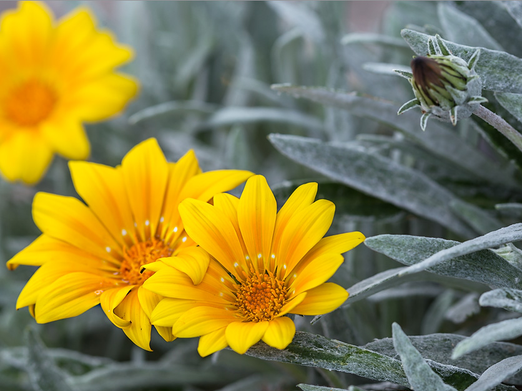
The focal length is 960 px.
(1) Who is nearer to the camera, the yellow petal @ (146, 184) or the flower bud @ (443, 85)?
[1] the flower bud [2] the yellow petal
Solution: 1
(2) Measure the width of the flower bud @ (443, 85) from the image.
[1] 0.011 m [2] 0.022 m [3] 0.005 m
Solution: 2
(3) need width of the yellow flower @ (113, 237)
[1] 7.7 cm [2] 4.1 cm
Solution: 1
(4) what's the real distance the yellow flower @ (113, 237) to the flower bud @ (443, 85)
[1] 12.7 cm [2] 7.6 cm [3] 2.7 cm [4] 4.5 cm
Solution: 1
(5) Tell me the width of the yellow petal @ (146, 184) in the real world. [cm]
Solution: 1.4 cm
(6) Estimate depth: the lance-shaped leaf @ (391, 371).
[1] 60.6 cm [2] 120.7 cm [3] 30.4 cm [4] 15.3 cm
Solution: 3
